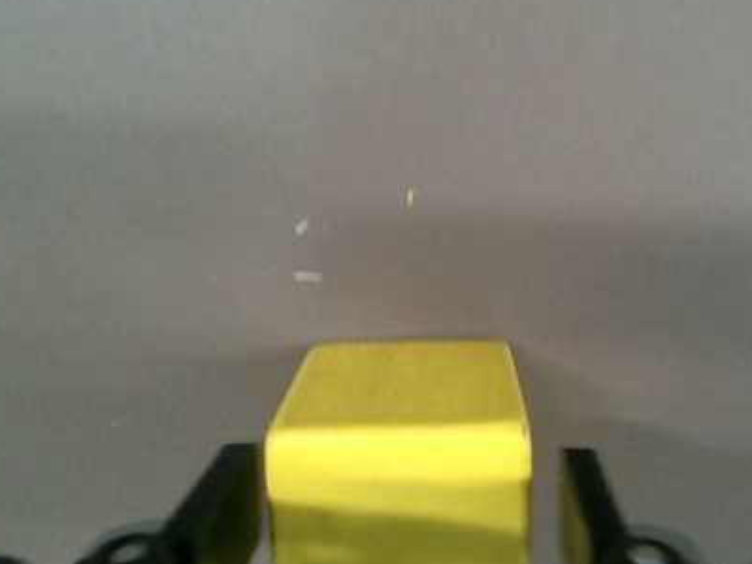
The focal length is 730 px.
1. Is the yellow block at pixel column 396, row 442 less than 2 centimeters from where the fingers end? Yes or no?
No
